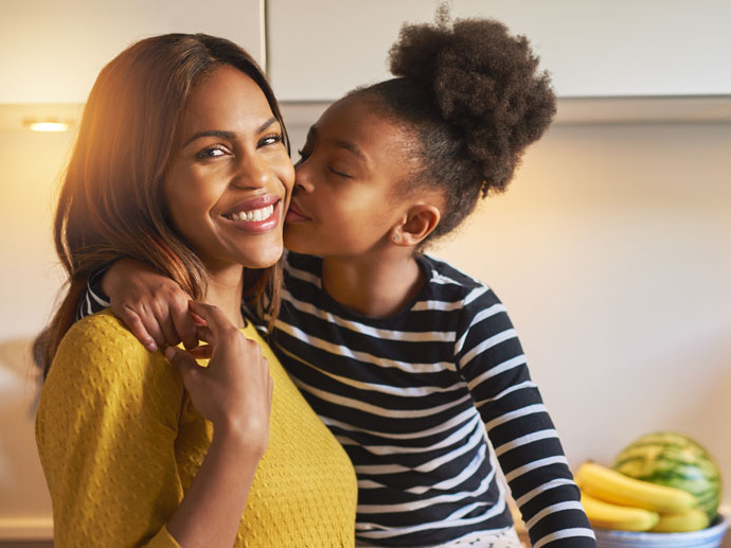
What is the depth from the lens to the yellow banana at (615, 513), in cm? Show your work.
Edge pixels: (580, 501), (658, 522)
Physical size across the line of sight ≈ 13.0 cm
Apparent size = sqrt((658 - 580)^2 + (522 - 501)^2) = 81 px
Focal length ≈ 840 px
Depth = focal length * physical size / apparent size = 840 * 13.0 / 81 = 134.8 cm
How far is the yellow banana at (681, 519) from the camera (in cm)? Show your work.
Edge pixels: (651, 529), (710, 520)
Physical size across the line of sight ≈ 9.8 cm
Apparent size = sqrt((710 - 651)^2 + (529 - 520)^2) = 60 px
Depth = focal length * physical size / apparent size = 840 * 9.8 / 60 = 137.2 cm
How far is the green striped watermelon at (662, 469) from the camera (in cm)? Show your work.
Edge pixels: (622, 449), (720, 502)
Physical size across the line of sight ≈ 19.2 cm
Apparent size = sqrt((720 - 622)^2 + (502 - 449)^2) = 111 px
Depth = focal length * physical size / apparent size = 840 * 19.2 / 111 = 145.3 cm
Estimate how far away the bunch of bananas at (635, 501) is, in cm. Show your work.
Edge pixels: (575, 480), (710, 522)
Physical size across the line of sight ≈ 23.1 cm
Apparent size = sqrt((710 - 575)^2 + (522 - 480)^2) = 141 px
Depth = focal length * physical size / apparent size = 840 * 23.1 / 141 = 137.6 cm
